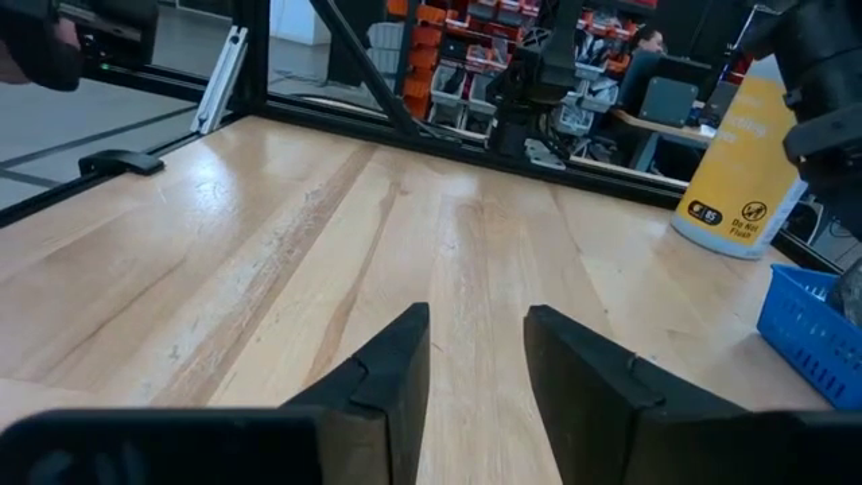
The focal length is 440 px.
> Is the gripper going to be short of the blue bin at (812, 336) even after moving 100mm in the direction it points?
yes
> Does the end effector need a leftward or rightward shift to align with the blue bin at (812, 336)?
right
